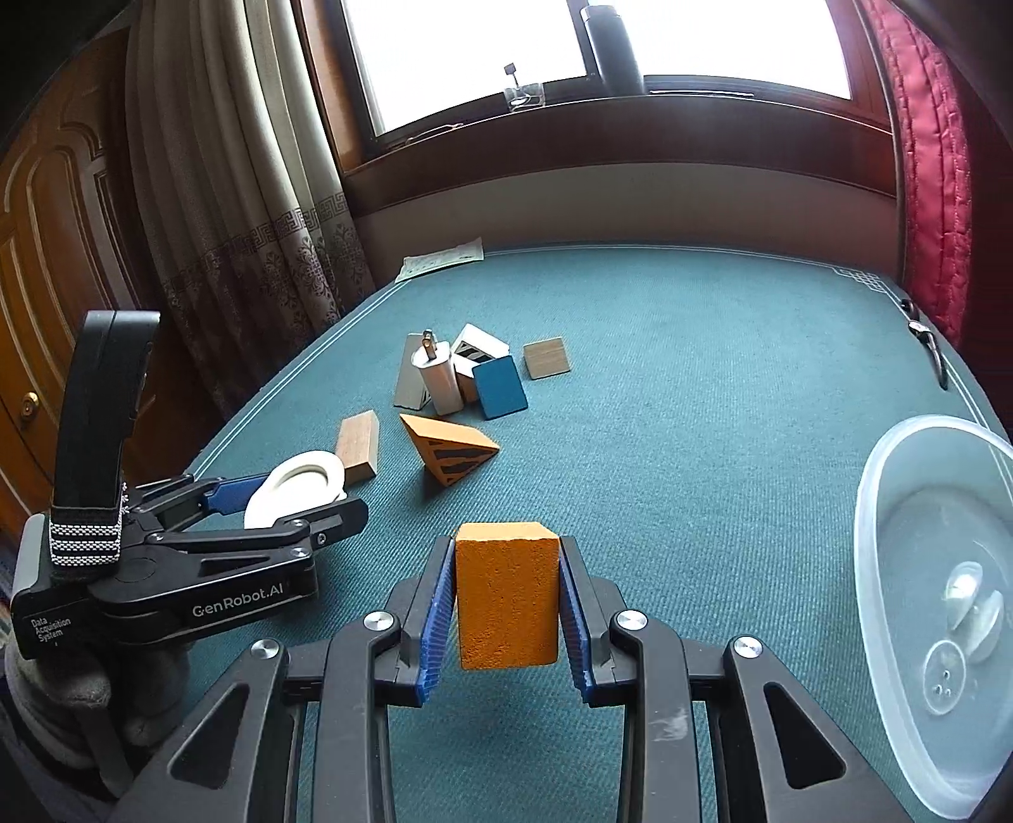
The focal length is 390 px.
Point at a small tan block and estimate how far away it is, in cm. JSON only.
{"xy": [546, 355], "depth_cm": 28.6}
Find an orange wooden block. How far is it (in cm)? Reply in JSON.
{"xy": [451, 449], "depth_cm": 21.6}
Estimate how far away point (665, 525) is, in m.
0.175
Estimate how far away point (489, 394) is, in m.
0.264
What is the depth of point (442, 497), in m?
0.222
